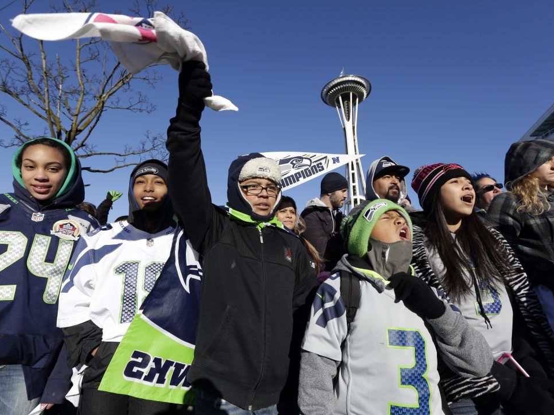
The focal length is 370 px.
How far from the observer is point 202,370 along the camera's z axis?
2133 millimetres

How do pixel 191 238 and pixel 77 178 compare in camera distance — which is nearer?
pixel 191 238

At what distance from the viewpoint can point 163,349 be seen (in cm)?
236

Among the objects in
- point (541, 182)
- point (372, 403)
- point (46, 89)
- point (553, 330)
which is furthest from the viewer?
point (46, 89)

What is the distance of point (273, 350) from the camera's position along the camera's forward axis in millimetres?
2262

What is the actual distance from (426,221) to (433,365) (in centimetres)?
114

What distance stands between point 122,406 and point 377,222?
2.11 metres

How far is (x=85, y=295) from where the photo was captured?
2.61 metres

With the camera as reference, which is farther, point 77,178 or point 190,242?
point 77,178

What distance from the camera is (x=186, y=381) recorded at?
95.2 inches

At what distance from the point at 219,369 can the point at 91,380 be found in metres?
0.99

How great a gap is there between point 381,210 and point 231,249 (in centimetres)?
106

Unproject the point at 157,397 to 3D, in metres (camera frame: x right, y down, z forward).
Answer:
(-0.75, 1.20, 2.32)

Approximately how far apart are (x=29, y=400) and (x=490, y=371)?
2992mm

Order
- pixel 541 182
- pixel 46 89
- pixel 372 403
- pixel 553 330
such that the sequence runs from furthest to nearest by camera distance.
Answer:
pixel 46 89, pixel 541 182, pixel 553 330, pixel 372 403

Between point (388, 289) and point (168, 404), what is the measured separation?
163cm

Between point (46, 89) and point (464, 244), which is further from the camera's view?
point (46, 89)

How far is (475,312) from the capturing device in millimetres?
2463

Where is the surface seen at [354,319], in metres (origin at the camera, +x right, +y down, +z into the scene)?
(0.47, 0.69, 2.26)

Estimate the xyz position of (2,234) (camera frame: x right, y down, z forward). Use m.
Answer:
(-1.87, 0.19, 2.51)

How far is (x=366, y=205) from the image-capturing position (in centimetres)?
271

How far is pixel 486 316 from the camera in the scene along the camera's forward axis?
2450 millimetres

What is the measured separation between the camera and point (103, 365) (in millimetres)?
2451
